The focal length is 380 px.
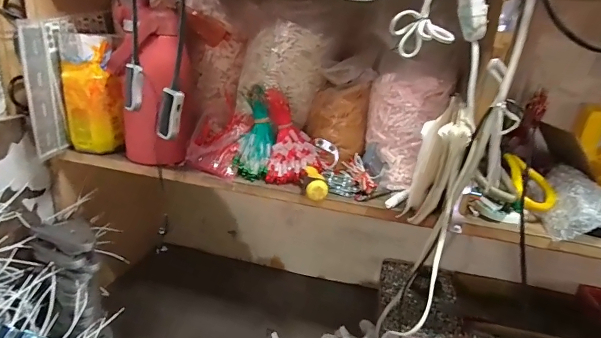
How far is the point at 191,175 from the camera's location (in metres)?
0.537

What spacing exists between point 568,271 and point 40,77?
1259 millimetres

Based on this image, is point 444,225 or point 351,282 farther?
point 351,282

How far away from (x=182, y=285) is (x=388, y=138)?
1.868 ft

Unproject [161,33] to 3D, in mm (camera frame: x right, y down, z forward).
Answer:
(-179, -175, 485)

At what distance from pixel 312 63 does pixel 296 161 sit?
0.475 ft

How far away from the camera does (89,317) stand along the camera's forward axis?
0.543 meters

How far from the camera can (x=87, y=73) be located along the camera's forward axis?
1.686ft

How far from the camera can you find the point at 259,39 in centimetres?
54.6

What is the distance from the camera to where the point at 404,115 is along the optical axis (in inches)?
20.10

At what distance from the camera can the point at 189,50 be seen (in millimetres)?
561

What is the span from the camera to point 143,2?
49.2 centimetres

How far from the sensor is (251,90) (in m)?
0.543

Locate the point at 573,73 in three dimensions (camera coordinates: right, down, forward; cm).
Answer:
(41.9, -14.6, 57.7)

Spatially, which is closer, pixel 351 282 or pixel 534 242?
pixel 534 242

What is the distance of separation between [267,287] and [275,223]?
14.9 centimetres

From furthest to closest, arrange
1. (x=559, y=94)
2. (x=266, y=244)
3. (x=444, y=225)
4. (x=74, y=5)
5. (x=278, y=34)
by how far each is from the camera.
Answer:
(x=266, y=244) > (x=74, y=5) > (x=559, y=94) > (x=278, y=34) > (x=444, y=225)

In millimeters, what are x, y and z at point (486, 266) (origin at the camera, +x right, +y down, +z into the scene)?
(343, 180, 694)

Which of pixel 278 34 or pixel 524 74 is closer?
pixel 278 34

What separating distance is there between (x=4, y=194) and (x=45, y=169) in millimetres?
71

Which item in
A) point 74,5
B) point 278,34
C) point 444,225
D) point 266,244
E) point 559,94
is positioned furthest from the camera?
point 266,244

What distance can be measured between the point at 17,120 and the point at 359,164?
0.496 m

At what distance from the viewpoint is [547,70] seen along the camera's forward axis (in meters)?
0.596
